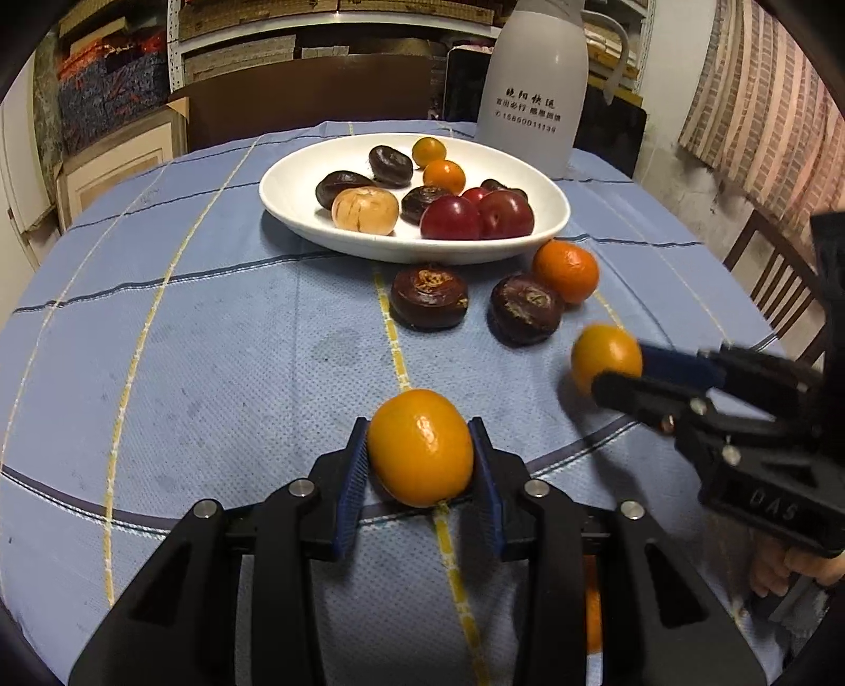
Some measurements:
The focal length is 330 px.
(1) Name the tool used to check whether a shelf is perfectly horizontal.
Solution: A spirit level
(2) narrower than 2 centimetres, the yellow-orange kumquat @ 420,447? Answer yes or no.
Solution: No
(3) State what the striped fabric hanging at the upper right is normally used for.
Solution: It is a curtain, normally used to cover a window and block light or give privacy.
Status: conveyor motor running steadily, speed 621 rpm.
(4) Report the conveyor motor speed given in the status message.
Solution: 621 rpm
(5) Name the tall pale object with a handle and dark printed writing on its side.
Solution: A jug
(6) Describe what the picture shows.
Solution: Two black grippers hold small orange fruits over a table with a blue cloth, with more fruit and dark, glossy items on and around a white dish.
